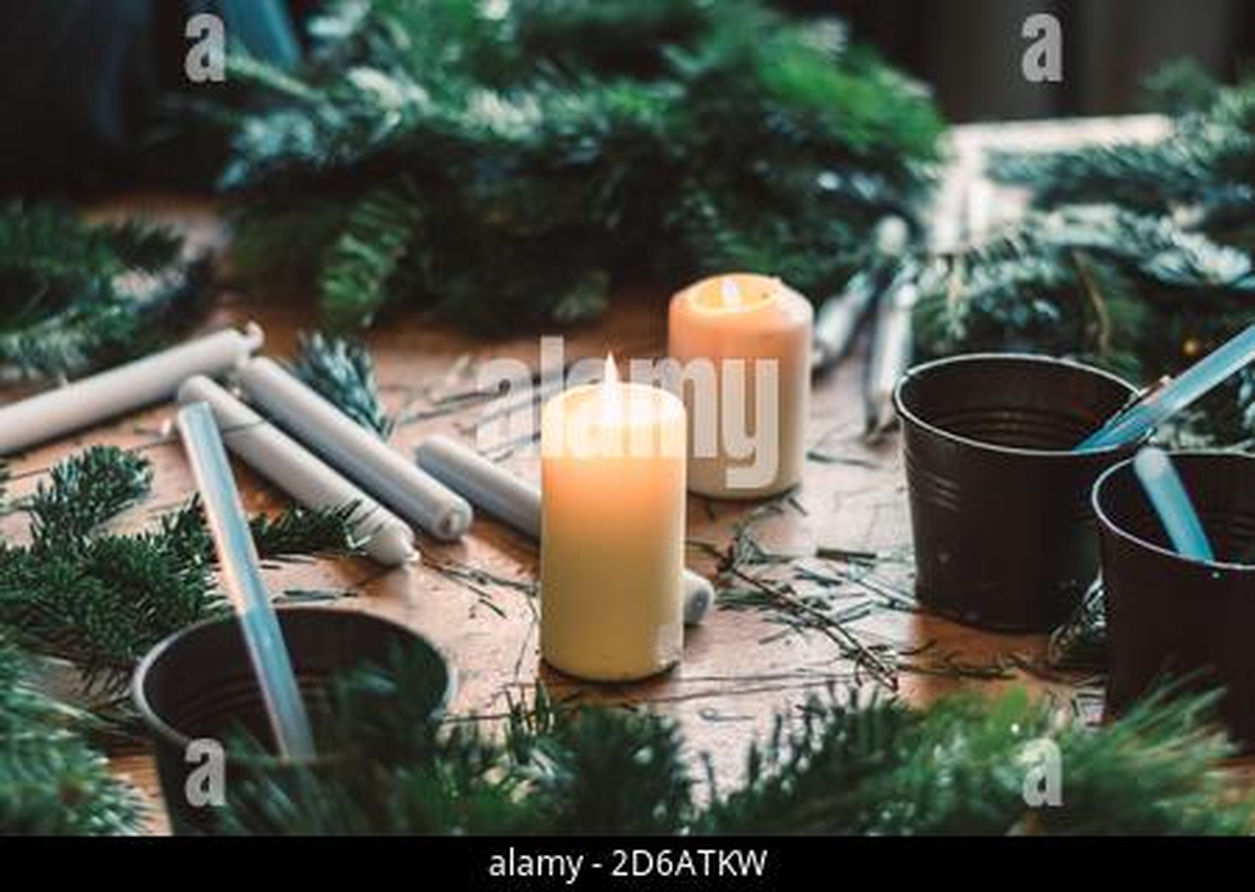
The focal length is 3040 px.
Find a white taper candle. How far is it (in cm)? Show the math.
Pixel: (522, 505)
Edges: (419, 447), (709, 609)
Size in the image = √((709 - 419)² + (609 - 447)²) = 332 px
Actual size ≈ 15.7 cm
Depth = focal length · actual size / size in the image = 3040 · 15.7 / 332 = 143.8 cm
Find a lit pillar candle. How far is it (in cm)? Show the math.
Pixel: (612, 531)
Edges: (612, 363), (612, 678)
Size in the image = 678 - 363 = 315 px
Actual size ≈ 13.3 cm
Depth = focal length · actual size / size in the image = 3040 · 13.3 / 315 = 128.4 cm
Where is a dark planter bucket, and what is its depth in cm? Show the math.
Pixel: (232, 695)
Edges: (149, 737), (405, 628)
Size in the image = √((405 - 149)² + (737 - 628)²) = 278 px
Actual size ≈ 10.6 cm
Depth = focal length · actual size / size in the image = 3040 · 10.6 / 278 = 115.9 cm
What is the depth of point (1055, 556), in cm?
130.7
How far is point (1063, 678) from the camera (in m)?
1.293
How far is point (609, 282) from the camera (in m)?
1.741
